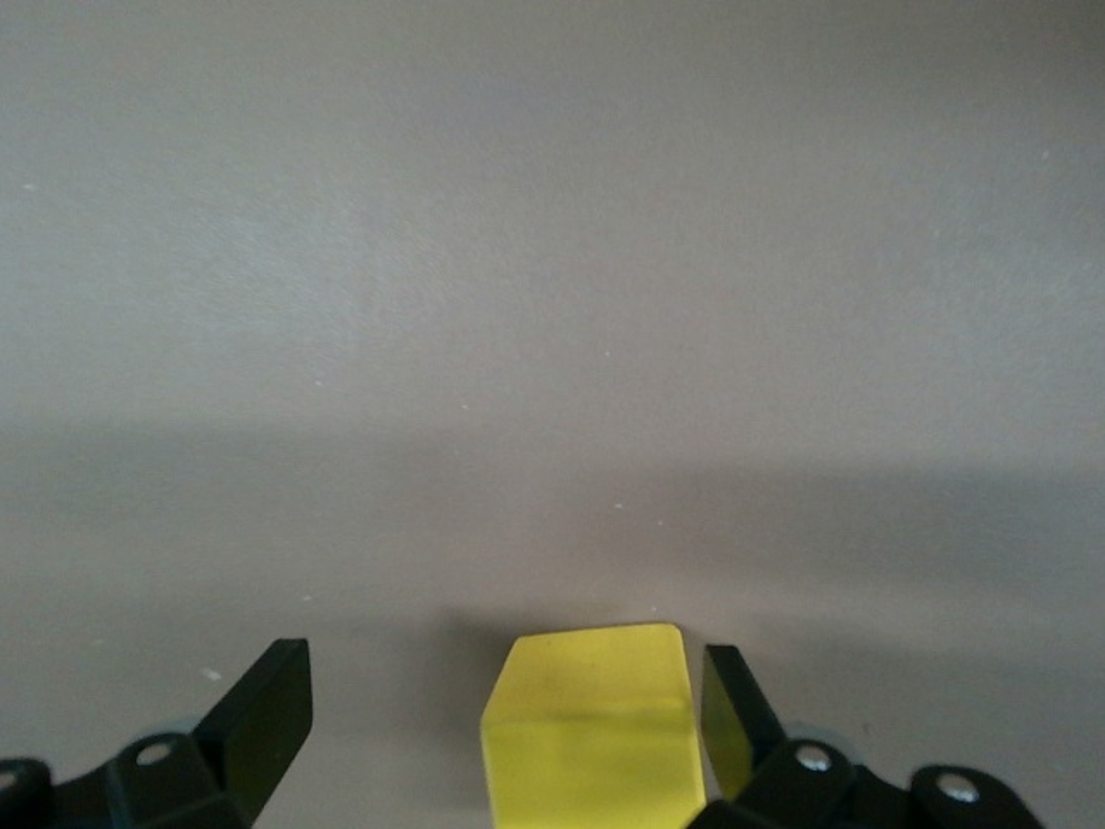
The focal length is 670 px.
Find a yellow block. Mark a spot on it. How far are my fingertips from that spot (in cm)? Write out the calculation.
Where the fingertips would meet: at (512, 660), depth ≈ 16.4 cm
Yellow block: at (598, 717), depth ≈ 14.6 cm
Forward = object depth - fingertip depth = 14.6 - 16.4 = -1.8 cm
Right of the fingertips ≈ 2.0 cm
Down from the fingertips ≈ 0.6 cm
Straight-line distance = √(forward² + right² + down²) = √((-1.8)² + 2.0² + 0.6²) = 2.8 cm
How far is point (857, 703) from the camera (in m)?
0.190
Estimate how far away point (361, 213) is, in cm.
19.5
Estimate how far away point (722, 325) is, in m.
0.186
